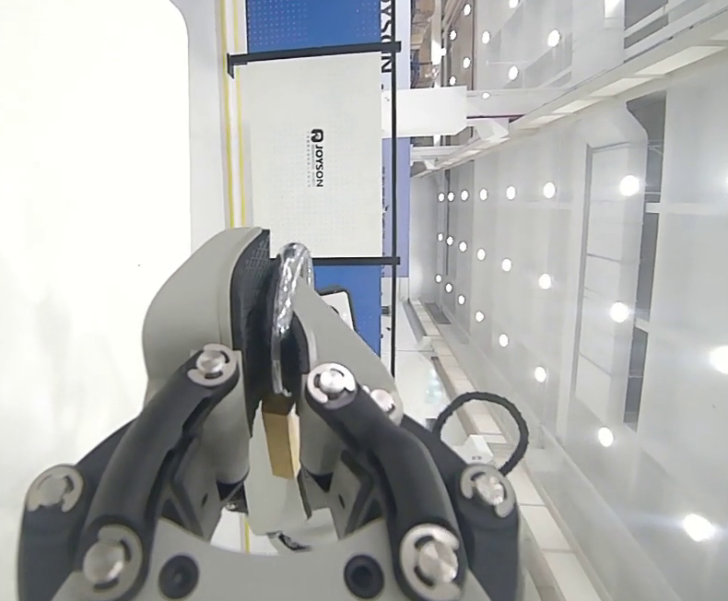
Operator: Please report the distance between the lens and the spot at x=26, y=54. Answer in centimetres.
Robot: Close to 25.3 cm.
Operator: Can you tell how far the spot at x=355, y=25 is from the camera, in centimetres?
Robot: The spot at x=355, y=25 sits about 266.2 cm away.
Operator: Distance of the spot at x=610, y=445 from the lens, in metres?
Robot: About 5.280 m.
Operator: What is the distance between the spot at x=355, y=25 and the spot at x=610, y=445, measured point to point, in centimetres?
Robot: ~497.8 cm
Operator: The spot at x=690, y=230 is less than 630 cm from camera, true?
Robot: yes
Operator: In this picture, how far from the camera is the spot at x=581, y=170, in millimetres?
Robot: 5363 mm.
